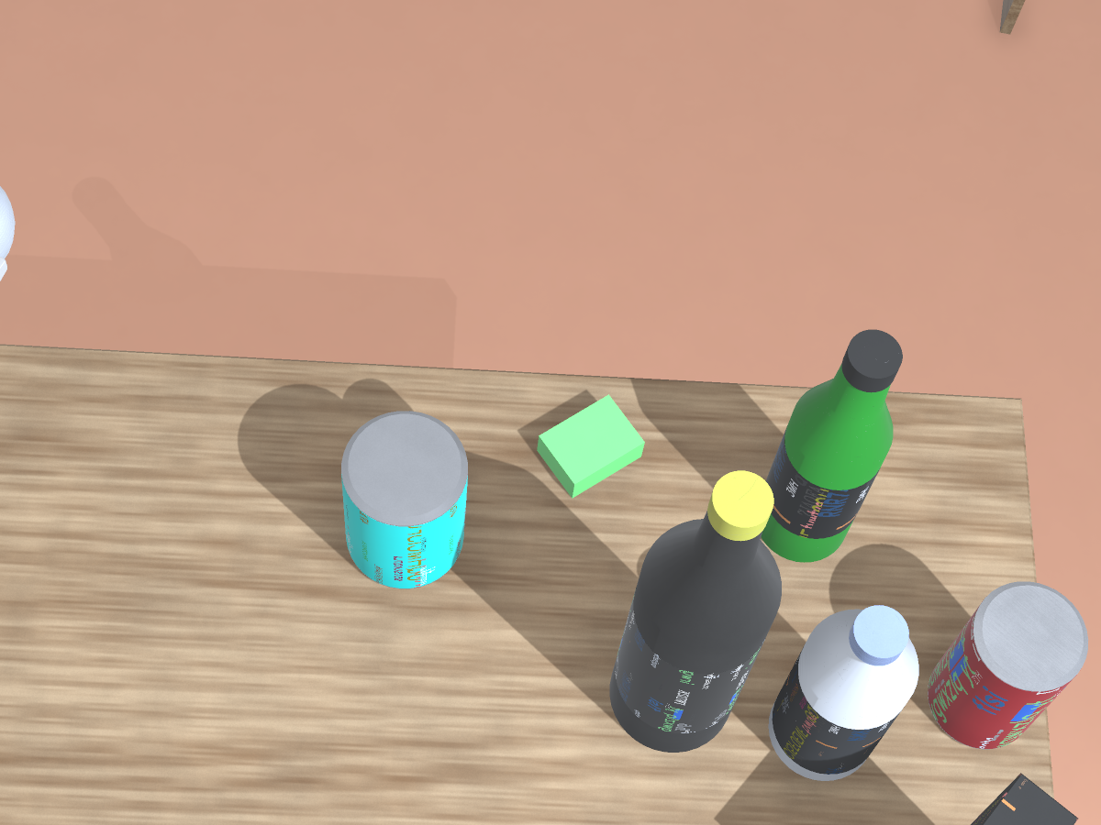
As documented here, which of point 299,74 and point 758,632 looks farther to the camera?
point 299,74

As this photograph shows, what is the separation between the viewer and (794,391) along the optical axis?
1354 mm

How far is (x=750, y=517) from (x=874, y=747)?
289mm

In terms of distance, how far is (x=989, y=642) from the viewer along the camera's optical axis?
1.155m

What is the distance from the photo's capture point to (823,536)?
1.263 metres

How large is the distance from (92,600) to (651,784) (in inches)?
14.21

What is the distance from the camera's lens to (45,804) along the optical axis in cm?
120.4

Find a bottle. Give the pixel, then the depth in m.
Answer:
[832,452], 1.167 m

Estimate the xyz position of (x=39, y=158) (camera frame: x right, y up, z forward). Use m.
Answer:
(-0.623, 0.310, 2.495)

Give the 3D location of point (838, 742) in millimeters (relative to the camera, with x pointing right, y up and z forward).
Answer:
(164, -188, 1168)

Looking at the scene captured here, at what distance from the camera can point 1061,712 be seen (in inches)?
89.23

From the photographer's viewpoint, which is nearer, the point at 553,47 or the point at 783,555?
the point at 783,555

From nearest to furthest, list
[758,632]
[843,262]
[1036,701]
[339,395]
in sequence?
[758,632] → [1036,701] → [339,395] → [843,262]

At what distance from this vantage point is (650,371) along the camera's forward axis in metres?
2.420

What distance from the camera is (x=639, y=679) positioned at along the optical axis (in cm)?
116.1

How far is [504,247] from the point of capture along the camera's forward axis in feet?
8.138

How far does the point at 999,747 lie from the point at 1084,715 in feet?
3.517

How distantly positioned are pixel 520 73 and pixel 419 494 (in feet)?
4.878
